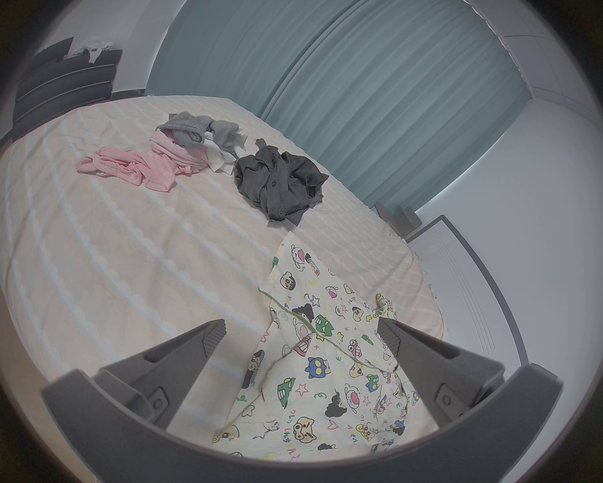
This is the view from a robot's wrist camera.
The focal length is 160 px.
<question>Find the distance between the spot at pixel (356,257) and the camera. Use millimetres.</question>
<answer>606 millimetres.</answer>
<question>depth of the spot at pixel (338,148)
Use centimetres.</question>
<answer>127.5 centimetres.</answer>
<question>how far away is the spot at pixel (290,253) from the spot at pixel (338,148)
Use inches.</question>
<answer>50.5 inches.</answer>
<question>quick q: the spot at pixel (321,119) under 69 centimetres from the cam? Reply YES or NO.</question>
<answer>NO.</answer>
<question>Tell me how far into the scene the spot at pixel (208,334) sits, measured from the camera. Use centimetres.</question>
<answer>7.2 centimetres.</answer>
